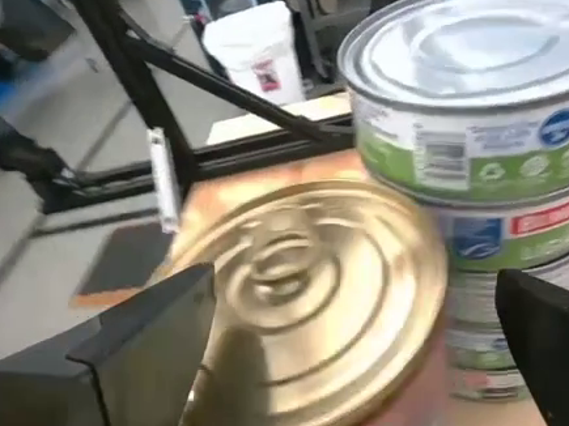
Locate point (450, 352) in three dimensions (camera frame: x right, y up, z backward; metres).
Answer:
(0.065, -0.054, -0.159)

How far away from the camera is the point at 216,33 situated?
7.589 ft

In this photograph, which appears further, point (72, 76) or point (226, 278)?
point (72, 76)

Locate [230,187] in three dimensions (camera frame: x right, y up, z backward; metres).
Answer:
(-0.079, 0.039, -0.650)

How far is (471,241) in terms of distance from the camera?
0.115 metres

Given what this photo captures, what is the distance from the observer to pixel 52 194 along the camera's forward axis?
736mm

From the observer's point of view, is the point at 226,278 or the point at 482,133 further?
the point at 226,278

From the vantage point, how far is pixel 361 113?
11.2cm

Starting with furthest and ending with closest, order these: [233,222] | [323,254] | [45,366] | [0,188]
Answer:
[0,188], [233,222], [323,254], [45,366]

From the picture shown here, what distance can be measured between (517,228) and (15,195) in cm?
331.2

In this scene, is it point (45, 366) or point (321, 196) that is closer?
point (45, 366)

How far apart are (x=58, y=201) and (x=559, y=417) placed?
796mm

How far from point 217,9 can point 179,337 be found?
2.783m

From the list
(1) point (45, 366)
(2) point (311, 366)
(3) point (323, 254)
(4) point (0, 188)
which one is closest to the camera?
(1) point (45, 366)

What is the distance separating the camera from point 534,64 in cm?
9.1

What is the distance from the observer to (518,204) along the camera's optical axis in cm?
10.3

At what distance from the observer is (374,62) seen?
4.46 inches

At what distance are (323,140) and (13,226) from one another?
2514 mm

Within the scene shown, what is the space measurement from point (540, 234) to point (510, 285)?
25 millimetres

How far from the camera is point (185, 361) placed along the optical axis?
90 millimetres

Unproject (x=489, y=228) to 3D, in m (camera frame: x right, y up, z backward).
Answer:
(0.056, -0.004, -0.110)

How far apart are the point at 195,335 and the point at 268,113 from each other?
21.27 inches

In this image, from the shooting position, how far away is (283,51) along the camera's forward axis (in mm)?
2353
